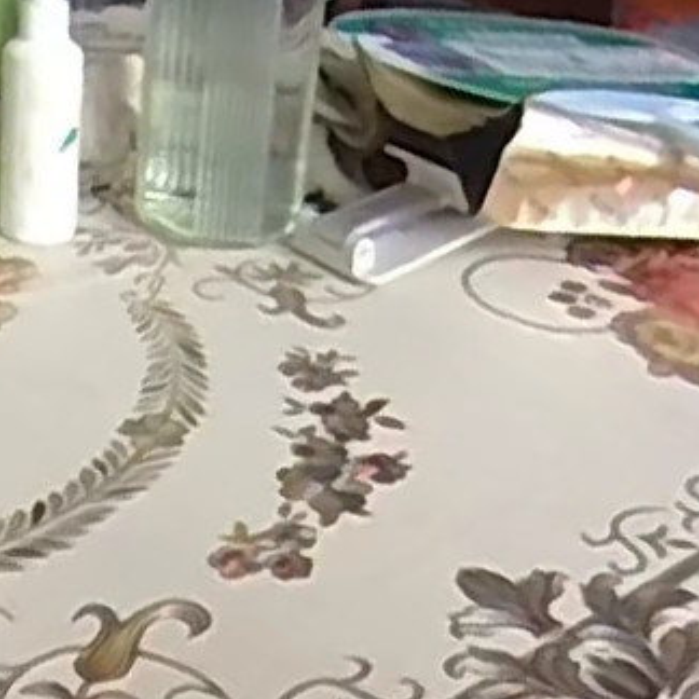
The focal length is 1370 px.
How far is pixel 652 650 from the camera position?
17.72 inches

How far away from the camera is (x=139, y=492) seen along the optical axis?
0.488 metres

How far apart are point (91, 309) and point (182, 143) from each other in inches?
5.21

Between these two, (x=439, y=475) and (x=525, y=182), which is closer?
(x=439, y=475)

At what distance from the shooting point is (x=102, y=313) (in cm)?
60.4

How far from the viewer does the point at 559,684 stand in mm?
430

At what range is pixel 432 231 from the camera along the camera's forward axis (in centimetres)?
68.4

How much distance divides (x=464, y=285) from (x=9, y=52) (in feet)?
0.800

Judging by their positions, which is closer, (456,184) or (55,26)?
(55,26)

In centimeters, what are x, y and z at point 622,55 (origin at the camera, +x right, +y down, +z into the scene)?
(15.6, -16.9, 79.5)

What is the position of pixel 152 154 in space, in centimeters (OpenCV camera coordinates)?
(-10.3, -10.2, 70.8)

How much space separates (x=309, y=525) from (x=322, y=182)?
28.2 cm

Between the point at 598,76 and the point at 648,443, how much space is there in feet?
0.885

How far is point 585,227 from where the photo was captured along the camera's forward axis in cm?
69.2

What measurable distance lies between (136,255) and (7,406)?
0.510 feet

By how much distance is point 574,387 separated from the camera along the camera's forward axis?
0.596m

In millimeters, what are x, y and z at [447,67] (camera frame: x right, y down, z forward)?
(51, -146, 713)

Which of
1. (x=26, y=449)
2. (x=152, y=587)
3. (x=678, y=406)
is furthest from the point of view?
(x=678, y=406)

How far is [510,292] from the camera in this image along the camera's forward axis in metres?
0.672

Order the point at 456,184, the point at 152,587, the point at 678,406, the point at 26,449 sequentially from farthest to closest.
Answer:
the point at 456,184 > the point at 678,406 > the point at 26,449 > the point at 152,587

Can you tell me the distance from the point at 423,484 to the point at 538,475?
0.045 m

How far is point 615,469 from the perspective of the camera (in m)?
0.539

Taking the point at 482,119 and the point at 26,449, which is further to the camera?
the point at 482,119
